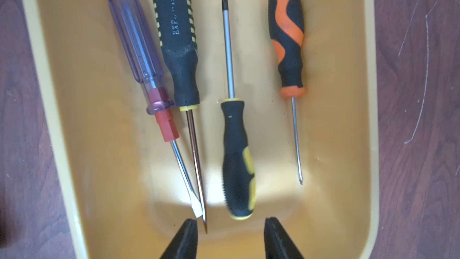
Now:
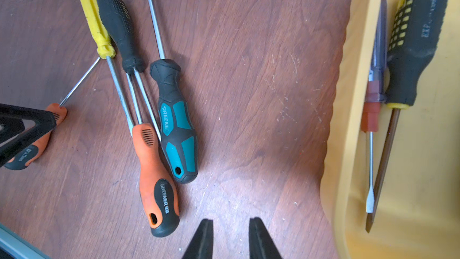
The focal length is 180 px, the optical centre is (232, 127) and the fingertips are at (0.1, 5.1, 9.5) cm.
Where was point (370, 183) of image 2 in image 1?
[188, 188]
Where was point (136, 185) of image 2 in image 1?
out of view
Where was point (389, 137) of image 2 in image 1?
[191, 140]
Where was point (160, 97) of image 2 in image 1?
out of view
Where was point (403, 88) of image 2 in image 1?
[181, 90]
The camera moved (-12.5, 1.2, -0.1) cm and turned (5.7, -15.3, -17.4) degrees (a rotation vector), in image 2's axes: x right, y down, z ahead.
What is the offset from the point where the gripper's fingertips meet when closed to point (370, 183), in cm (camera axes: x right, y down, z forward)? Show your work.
Match in image 1: (188, 188)
Lens distortion: small
Corrected for the turn = (188, 188) rotated by (-5.7, 15.3, 17.4) degrees = (217, 197)
Disparity in x = 217 - 370 = -153 px
Pixels from centre = 217 - 232 = -15 px
Depth = (focal length * move right - pixels from centre * move ahead) / disparity = (180 * (-12.5) - (-15) * (-0.1)) / (-153) = (-2250 - 1.5) / (-153) = -2251.5 / (-153) = 14.7 cm
Right of the camera: about 11.3 cm
Down from the camera: about 4.3 cm
From the fingertips = (right, down, depth) - fingertips = (11.3, 4.3, 14.7) - (0.1, 5.1, 9.5) = (11.2, -0.8, 5.2) cm
Between the fingers? no
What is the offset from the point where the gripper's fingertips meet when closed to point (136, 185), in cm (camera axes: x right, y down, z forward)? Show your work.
Match in image 1: out of view, so can't triangulate
Depth: about 19.4 cm
Right of the camera: about -10.3 cm
Down from the camera: about 5.8 cm
From the fingertips = (right, down, depth) - fingertips = (-10.3, 5.8, 19.4) - (0.1, 5.1, 9.5) = (-10.4, 0.7, 9.9) cm
Between the fingers? no
